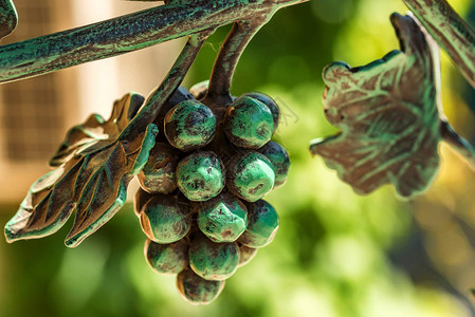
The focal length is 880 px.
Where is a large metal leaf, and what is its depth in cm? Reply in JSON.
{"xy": [385, 117], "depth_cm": 59.5}
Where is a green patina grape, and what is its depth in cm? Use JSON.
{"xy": [249, 123], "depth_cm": 44.9}
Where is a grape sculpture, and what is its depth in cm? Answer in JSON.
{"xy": [211, 188], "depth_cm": 44.0}
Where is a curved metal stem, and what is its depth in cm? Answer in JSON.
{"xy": [231, 59], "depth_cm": 47.0}
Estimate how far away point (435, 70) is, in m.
0.57
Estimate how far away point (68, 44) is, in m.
0.42
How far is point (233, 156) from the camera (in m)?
0.46
